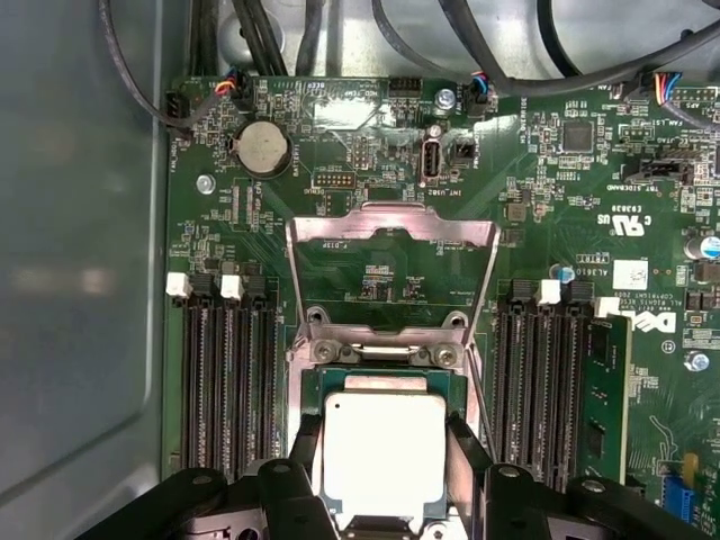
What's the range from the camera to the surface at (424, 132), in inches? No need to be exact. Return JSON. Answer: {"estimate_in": 7}
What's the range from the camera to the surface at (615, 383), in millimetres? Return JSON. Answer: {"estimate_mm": 148}
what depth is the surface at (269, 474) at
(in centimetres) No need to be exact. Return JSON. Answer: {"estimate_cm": 10}
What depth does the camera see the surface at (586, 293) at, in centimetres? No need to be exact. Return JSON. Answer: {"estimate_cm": 16}
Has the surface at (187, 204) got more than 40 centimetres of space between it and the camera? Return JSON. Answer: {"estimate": false}
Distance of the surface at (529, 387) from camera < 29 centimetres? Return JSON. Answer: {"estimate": true}
